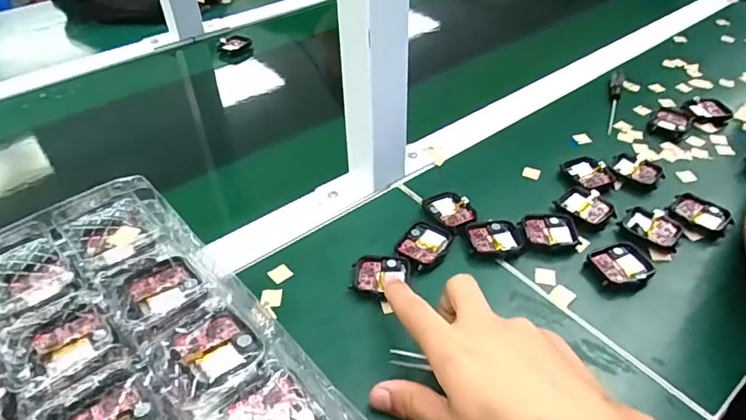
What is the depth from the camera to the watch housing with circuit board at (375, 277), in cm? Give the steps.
Edge pixels: (352, 278), (409, 278)
Real size parallel to the image plane ≈ 4.4 cm
Size in pixels = 409 - 352 = 57 px
Focal length ≈ 510 px
Distance from the camera = focal length · real size / size in pixels = 510 · 4.4 / 57 = 39.4 cm
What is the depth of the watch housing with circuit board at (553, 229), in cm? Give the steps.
Edge pixels: (524, 233), (577, 231)
Real size parallel to the image plane ≈ 4.5 cm
Size in pixels = √((577 - 524)² + (233 - 231)²) = 53 px
Distance from the camera = focal length · real size / size in pixels = 510 · 4.5 / 53 = 43.3 cm
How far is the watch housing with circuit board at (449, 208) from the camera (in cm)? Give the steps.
Edge pixels: (423, 210), (475, 210)
Real size parallel to the image plane ≈ 4.6 cm
Size in pixels = 475 - 423 = 52 px
Distance from the camera = focal length · real size / size in pixels = 510 · 4.6 / 52 = 45.1 cm
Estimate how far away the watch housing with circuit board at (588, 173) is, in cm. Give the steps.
Edge pixels: (560, 164), (613, 185)
Real size parallel to the image plane ≈ 5.4 cm
Size in pixels = √((613 - 560)² + (185 - 164)²) = 57 px
Distance from the camera = focal length · real size / size in pixels = 510 · 5.4 / 57 = 48.3 cm
